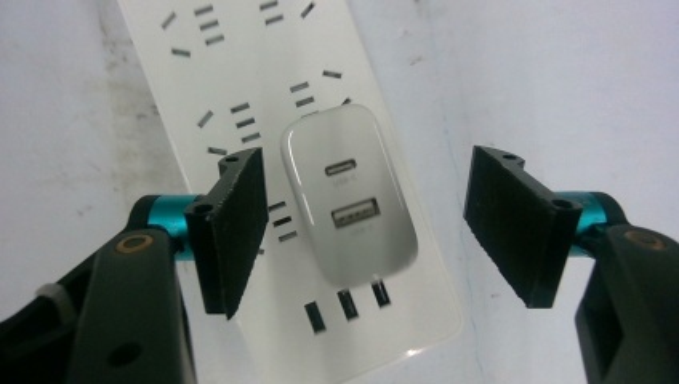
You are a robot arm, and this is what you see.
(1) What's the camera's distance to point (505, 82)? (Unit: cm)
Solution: I'd estimate 17.6 cm.
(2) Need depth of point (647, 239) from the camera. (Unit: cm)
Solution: Its depth is about 7.1 cm.
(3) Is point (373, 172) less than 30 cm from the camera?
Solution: yes
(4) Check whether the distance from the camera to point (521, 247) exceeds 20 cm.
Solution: no
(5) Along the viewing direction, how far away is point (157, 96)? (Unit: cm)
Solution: Approximately 13.8 cm.
